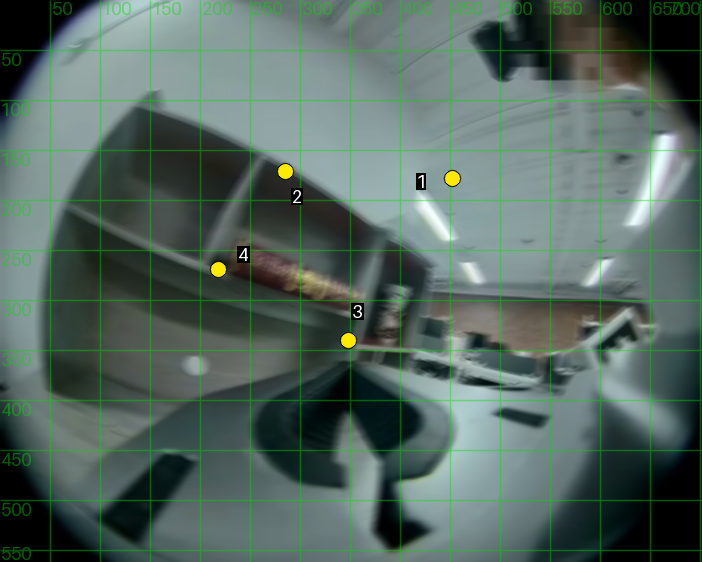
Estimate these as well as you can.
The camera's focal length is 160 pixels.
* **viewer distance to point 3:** 36 centimeters
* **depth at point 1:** 163 centimeters
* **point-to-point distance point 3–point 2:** 36 centimeters
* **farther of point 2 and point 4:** Point 2
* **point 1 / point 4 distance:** 235 centimeters
